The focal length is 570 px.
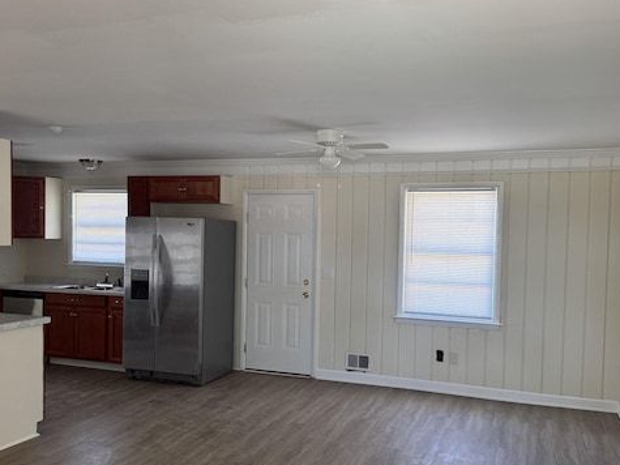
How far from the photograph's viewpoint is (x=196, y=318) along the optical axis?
18.5ft

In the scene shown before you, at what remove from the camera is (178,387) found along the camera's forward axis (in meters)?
5.61

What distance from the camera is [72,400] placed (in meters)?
5.16

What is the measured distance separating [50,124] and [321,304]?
10.2 feet

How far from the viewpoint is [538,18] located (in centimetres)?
197

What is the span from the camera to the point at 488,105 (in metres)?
3.33

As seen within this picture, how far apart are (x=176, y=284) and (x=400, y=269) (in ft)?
7.37

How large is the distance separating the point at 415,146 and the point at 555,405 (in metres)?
2.70

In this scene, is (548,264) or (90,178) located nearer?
(548,264)

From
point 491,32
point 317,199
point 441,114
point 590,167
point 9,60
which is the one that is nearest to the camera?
point 491,32

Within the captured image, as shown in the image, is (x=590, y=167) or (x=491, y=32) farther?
(x=590, y=167)

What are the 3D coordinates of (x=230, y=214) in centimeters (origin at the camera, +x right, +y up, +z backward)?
(-89, 19, -640)

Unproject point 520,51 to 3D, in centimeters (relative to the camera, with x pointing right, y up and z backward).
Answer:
(86, 74, -233)

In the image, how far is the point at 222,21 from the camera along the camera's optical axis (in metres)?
2.08

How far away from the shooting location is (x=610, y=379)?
4.97 metres

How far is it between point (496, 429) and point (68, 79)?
13.0 ft

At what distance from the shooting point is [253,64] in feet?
8.57

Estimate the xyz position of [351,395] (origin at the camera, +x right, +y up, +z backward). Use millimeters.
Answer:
(407, -1581, -5437)

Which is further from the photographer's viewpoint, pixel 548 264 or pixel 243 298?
pixel 243 298

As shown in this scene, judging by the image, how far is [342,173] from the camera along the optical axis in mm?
5948

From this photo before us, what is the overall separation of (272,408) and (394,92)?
123 inches

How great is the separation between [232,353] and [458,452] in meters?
3.02

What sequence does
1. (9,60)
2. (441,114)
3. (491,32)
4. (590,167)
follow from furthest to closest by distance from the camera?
1. (590,167)
2. (441,114)
3. (9,60)
4. (491,32)
